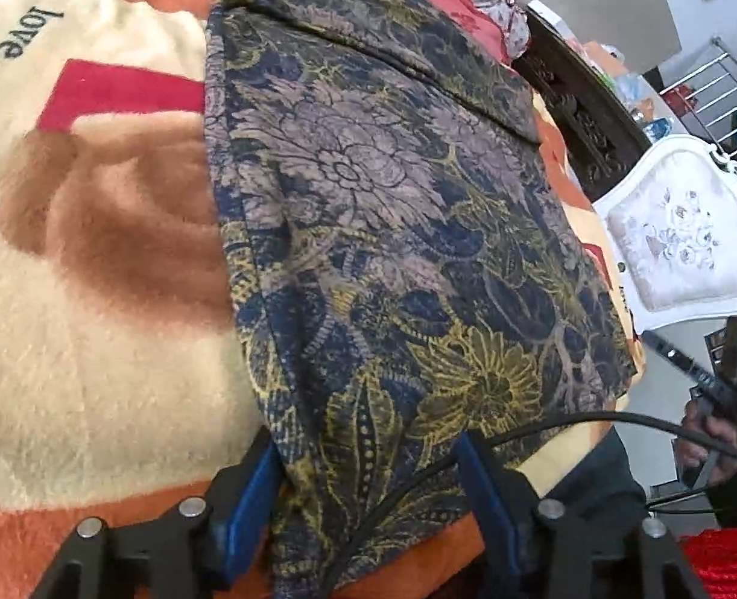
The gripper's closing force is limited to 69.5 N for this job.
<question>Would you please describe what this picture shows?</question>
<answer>A gripper with black and blue jaws is held over a dark floral cloth lying on a cream and orange blanket, with a white chair and a person's hand off to the right.</answer>
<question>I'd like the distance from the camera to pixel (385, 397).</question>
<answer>5.4 in</answer>
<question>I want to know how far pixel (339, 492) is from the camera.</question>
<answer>4.4 in</answer>
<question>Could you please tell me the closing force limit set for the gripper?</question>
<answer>The gripper's closing force limit is 69.5 N.</answer>
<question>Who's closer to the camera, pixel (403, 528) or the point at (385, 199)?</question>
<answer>Pixel (403, 528)</answer>
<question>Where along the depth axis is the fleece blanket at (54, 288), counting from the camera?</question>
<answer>3.0 in</answer>
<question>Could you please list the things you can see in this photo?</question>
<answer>I can see a dark floral cloth, a cream, orange and red blanket, a white chair with a floral cushioned back, a carved dark wooden piece, a black cable, a hand holding a dark device, a metal rack and the gripper's jaws.</answer>
